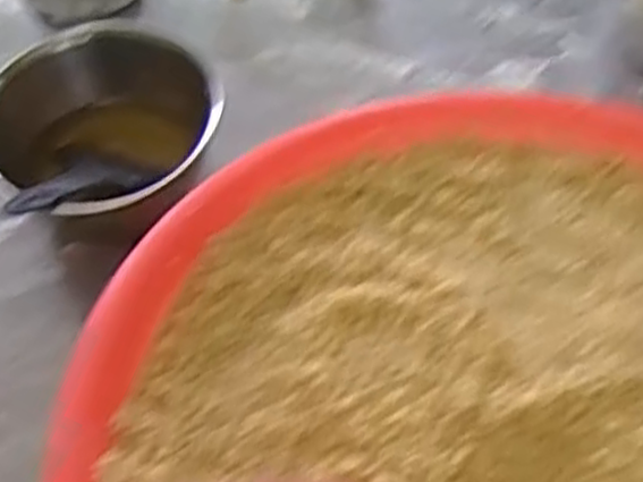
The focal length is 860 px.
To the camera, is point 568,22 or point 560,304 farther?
point 568,22

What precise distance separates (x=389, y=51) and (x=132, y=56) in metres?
0.236

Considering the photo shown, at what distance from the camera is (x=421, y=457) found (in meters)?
0.412

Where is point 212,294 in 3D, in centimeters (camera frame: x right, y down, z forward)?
(-5.9, 2.9, 46.5)

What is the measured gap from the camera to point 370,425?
0.422 metres

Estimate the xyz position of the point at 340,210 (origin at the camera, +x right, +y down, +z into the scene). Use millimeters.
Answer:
(11, -18, 497)

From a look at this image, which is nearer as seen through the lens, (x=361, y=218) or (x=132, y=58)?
(x=361, y=218)

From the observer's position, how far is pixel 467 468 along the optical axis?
16.20 inches

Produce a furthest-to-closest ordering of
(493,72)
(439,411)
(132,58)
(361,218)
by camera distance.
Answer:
1. (493,72)
2. (132,58)
3. (361,218)
4. (439,411)

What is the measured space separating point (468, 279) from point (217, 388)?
0.467 ft

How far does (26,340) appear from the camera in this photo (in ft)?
1.962

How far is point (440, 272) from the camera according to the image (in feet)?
1.521

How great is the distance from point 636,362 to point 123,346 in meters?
0.254

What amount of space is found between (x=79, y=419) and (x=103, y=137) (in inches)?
11.66

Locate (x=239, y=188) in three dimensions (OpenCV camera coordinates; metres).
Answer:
(-0.047, -0.030, 0.493)

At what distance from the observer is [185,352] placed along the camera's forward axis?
0.450m

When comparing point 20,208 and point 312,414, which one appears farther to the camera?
point 20,208

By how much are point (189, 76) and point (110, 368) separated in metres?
0.275

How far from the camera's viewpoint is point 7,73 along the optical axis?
0.617 meters

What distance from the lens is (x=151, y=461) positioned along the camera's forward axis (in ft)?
1.343

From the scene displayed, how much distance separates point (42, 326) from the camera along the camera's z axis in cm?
60.7

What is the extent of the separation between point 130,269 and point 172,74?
0.727ft

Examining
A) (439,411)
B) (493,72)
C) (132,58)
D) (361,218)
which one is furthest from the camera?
(493,72)
